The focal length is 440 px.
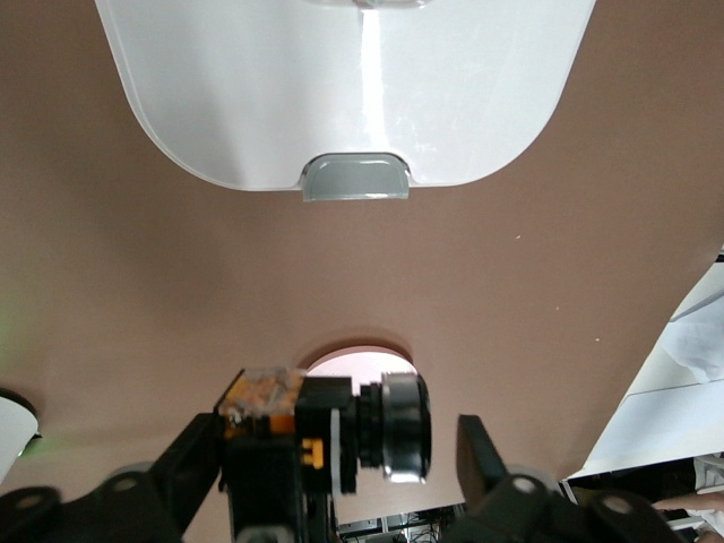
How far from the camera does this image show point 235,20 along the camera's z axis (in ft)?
0.65

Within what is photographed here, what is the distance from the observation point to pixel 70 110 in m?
0.35

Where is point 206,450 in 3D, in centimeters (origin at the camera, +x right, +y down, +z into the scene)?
(-5.1, 5.6, 14.0)

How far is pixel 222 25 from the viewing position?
19.9 centimetres

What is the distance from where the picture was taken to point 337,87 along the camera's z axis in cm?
22.4

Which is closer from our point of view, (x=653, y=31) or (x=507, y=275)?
(x=653, y=31)

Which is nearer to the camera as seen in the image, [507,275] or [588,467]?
[507,275]

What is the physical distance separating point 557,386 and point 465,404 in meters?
0.17

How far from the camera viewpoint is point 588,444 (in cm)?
96.9

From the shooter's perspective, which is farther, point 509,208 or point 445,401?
point 445,401

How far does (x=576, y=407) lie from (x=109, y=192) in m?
0.84

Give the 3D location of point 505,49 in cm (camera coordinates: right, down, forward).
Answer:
(7.1, -11.6, 22.3)

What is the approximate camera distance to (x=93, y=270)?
1.514 ft

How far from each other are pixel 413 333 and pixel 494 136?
389 mm

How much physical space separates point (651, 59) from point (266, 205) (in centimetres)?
38.4

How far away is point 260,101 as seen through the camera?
224 mm

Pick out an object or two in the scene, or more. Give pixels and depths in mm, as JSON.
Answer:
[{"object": "switch", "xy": [356, 179], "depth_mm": 258}]

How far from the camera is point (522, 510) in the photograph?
0.322ft
